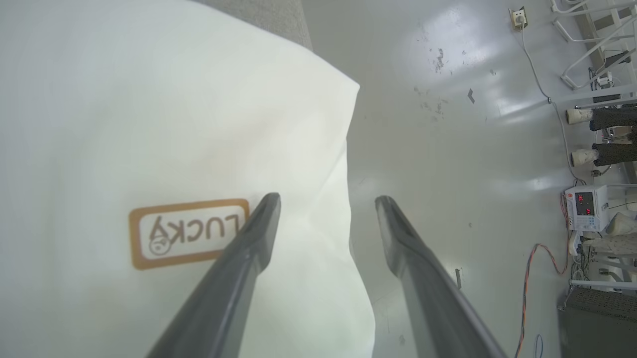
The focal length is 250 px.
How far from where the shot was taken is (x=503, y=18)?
104.5cm

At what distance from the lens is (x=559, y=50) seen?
1.43 m

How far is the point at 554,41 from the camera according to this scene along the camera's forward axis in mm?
1399

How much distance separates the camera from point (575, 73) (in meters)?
1.52

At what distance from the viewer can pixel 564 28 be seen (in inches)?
59.37

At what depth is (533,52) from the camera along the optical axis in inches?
46.38

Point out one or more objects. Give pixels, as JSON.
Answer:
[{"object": "garment", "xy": [150, 125]}]

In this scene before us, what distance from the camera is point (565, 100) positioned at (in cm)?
137.7
